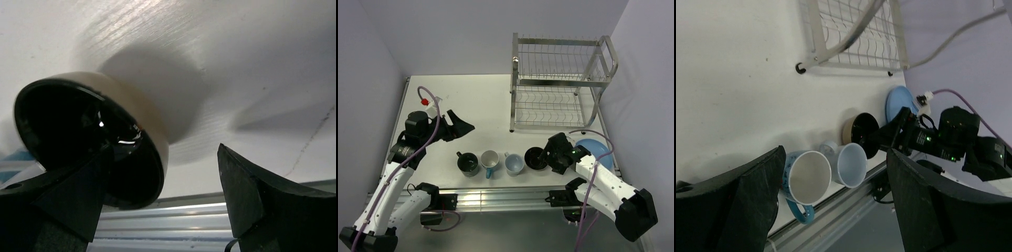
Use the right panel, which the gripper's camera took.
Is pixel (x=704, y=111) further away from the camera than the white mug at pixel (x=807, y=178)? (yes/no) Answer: No.
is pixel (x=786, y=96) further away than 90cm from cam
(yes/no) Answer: No.
